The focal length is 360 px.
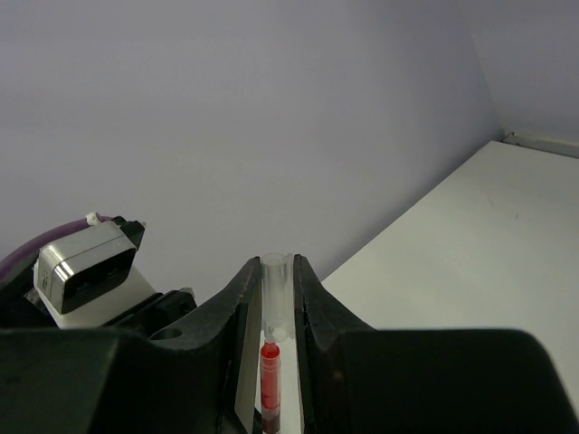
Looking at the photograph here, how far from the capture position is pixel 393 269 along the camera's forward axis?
2.006 ft

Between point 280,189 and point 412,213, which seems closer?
point 280,189

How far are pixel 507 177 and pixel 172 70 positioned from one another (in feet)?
1.881

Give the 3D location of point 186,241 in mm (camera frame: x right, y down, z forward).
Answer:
(-181, 39, 620)

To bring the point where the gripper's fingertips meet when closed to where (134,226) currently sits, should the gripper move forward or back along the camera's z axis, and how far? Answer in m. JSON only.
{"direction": "forward", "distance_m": 0.064}

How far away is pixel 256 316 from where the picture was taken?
109 millimetres

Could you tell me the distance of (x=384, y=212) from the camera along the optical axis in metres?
0.710

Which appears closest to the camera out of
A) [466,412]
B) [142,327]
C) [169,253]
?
[466,412]

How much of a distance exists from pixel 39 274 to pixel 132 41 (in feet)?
1.357

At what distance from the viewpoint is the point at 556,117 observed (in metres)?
0.575

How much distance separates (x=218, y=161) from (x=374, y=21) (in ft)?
1.112

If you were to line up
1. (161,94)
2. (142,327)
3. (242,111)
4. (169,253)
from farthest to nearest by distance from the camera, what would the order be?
(169,253), (242,111), (161,94), (142,327)

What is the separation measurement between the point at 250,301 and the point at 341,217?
601mm

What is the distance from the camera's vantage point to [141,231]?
8.45 inches

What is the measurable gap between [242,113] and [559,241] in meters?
0.490

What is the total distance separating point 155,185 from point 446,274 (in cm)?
47.5

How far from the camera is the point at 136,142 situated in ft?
1.754

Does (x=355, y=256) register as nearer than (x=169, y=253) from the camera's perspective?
No

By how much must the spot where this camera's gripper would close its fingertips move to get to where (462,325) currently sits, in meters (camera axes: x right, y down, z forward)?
(0.232, 0.122, 0.320)

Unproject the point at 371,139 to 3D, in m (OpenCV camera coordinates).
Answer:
(0.144, -0.144, 0.645)

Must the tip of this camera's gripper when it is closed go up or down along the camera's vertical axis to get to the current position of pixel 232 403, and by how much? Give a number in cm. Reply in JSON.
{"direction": "down", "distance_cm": 1.8}

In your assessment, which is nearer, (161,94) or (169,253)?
(161,94)

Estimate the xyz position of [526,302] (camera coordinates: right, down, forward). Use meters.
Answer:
(0.296, 0.104, 0.444)

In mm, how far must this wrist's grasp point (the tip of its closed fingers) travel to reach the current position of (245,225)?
495

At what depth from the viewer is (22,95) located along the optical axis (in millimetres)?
468

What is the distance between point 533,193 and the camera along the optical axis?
0.556 m

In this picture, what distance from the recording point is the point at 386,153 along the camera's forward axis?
0.663 m
